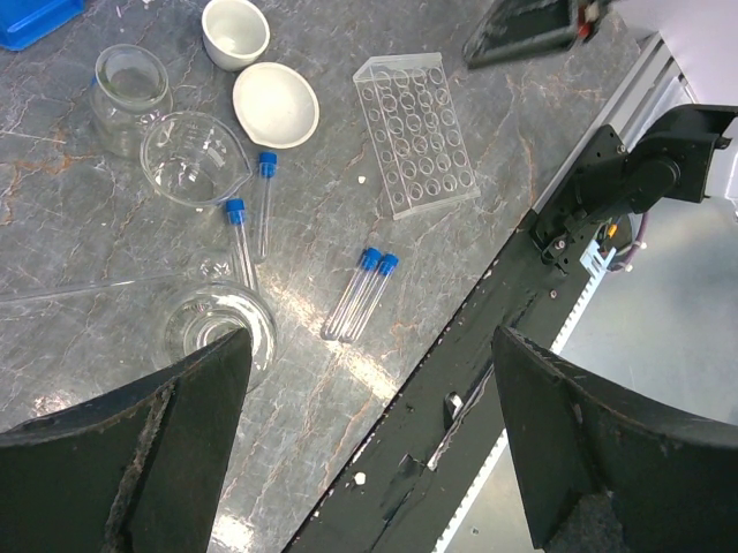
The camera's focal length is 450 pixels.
Q: Quick one: fingertip distance to the blue cap located at 268,158?
A: The fingertips are 23.8 cm from the blue cap located at 268,158.
Q: Quick one: fingertip distance to the blue bin located at 27,20?
A: The fingertips are 29.9 cm from the blue bin located at 27,20.
Q: Quick one: fingertip distance to the small white bowl-shaped dish located at 275,103?
A: The fingertips are 25.9 cm from the small white bowl-shaped dish located at 275,103.
